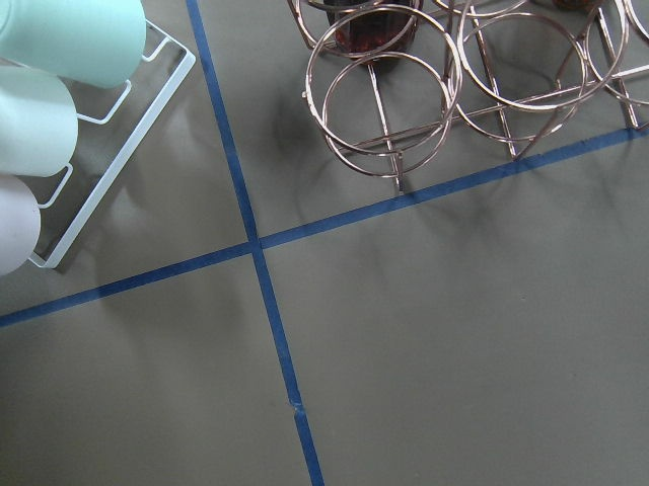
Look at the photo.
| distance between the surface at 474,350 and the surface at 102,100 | 380 mm |
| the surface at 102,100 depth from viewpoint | 421 mm |
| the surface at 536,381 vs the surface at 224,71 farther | the surface at 224,71 |
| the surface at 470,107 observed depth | 369 mm |
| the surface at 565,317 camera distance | 348 mm |
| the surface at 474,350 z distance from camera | 357 mm |
